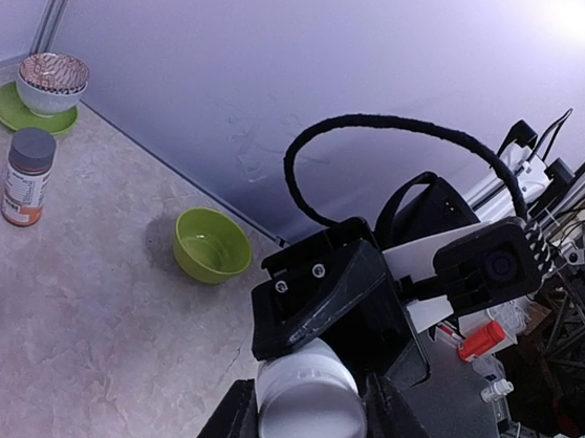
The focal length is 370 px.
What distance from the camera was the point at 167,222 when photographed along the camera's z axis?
0.519 m

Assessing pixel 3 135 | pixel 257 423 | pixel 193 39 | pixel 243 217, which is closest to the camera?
pixel 257 423

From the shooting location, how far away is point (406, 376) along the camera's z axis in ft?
0.493

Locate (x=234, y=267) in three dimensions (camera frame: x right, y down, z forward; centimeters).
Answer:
(-8.0, 6.7, 50.3)

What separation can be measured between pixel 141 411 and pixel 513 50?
2.371ft

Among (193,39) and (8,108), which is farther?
(193,39)

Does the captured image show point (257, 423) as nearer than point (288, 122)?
Yes

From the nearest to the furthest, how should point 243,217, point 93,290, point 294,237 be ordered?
point 93,290
point 243,217
point 294,237

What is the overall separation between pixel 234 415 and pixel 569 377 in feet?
11.839

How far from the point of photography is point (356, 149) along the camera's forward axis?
0.628 meters

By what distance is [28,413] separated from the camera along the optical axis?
23.9cm

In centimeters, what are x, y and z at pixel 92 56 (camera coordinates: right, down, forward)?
(-39.6, -31.7, 60.9)

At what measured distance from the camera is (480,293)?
15.4 cm

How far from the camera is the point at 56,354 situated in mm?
295

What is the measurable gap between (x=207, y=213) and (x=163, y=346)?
0.202 metres

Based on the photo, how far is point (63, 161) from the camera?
1.511 ft

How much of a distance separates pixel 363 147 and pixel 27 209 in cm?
51.7

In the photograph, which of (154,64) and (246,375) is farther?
(154,64)

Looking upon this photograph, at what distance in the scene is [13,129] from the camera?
428 mm

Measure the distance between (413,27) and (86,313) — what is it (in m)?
0.601

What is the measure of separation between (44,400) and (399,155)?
24.20 inches

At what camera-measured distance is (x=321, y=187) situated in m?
0.673

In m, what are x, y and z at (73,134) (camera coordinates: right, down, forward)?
(-0.349, -0.132, 0.510)
